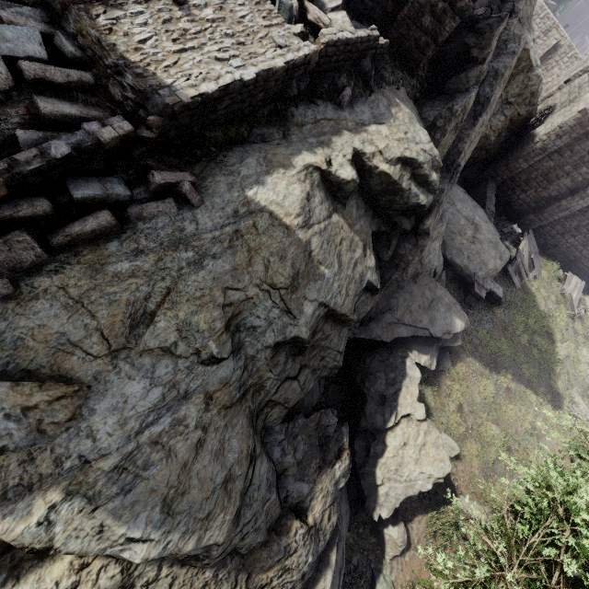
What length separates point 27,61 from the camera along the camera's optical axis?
3.24 m

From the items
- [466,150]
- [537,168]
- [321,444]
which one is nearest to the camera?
[321,444]

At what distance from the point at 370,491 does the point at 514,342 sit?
1421 centimetres

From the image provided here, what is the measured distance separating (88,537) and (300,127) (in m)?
6.95

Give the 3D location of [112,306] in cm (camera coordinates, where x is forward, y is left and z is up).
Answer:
(347, 214, -15)

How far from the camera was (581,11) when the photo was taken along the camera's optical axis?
6331 cm

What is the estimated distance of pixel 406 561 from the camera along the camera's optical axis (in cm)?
978

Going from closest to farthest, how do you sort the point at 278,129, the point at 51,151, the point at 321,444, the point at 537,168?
1. the point at 51,151
2. the point at 278,129
3. the point at 321,444
4. the point at 537,168

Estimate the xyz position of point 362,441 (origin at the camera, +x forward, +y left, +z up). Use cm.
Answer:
(937, -215, -467)

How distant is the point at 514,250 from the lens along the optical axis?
20.8 m

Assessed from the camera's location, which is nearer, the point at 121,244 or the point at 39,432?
the point at 39,432

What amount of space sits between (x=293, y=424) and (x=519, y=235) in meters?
23.9

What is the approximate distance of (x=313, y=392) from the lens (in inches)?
257

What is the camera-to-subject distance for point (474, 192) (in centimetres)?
2158

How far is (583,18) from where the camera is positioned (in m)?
64.6

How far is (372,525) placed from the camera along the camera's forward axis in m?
9.70

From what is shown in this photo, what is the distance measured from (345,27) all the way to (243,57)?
9.60 feet

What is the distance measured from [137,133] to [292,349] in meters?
3.87

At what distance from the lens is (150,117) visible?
3695 mm

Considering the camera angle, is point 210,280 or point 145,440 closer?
point 145,440

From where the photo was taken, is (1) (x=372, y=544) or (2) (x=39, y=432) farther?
(1) (x=372, y=544)

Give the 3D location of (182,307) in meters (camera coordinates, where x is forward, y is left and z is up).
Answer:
(3.79, 1.44, -0.17)

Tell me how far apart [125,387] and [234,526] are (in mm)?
2493
